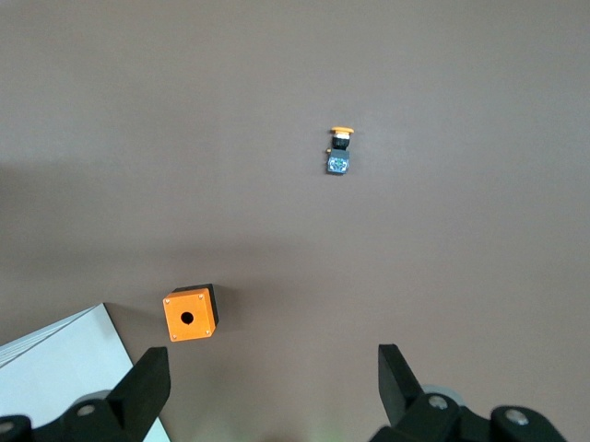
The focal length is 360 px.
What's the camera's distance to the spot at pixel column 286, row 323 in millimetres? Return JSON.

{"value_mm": 669}

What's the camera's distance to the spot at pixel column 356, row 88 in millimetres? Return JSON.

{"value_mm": 620}

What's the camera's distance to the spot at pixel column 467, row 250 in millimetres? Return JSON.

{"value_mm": 651}

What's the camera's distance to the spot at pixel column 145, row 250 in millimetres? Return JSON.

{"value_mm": 655}

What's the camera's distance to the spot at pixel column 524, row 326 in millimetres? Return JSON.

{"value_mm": 666}

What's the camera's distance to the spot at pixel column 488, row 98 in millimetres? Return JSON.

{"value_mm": 621}

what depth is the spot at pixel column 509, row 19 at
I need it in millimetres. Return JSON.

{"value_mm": 606}

